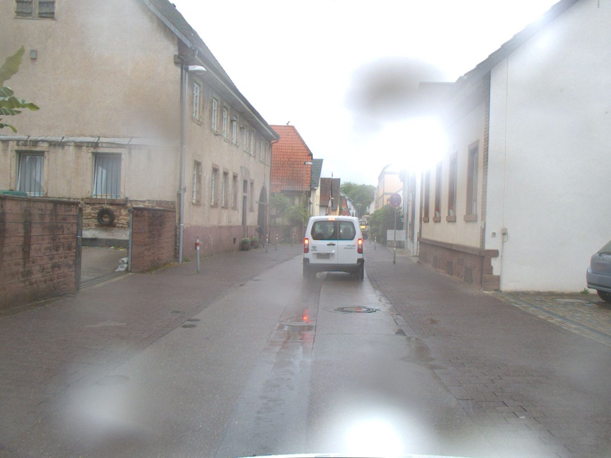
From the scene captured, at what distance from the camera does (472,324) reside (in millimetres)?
9769

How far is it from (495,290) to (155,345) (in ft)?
32.2

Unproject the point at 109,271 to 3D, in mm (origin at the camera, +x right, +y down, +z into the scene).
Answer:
(-5229, 1079, 16706)

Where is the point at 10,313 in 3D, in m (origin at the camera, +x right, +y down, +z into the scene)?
(-4.16, 1.13, 8.89)

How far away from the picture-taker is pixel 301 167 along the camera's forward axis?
5372 centimetres

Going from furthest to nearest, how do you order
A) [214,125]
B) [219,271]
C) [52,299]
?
1. [214,125]
2. [219,271]
3. [52,299]

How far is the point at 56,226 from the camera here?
1051 centimetres

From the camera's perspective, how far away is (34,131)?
21.6 metres

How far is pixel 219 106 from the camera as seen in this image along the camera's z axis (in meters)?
26.9

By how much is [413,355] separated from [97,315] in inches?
187

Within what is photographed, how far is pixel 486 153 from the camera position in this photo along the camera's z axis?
15.2 metres

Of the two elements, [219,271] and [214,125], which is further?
[214,125]

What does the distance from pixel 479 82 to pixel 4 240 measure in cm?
1145

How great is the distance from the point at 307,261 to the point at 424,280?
11.5 feet

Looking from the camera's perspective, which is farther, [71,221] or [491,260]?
[491,260]

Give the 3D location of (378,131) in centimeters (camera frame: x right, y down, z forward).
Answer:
(312, -397, 2614)

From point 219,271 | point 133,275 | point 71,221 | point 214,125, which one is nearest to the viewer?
point 71,221

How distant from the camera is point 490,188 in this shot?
585 inches

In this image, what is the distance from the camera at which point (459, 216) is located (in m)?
18.4

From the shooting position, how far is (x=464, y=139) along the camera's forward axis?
18154mm

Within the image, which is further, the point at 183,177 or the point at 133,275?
the point at 183,177

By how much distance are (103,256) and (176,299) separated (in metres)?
8.27

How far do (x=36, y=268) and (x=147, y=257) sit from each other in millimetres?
7165
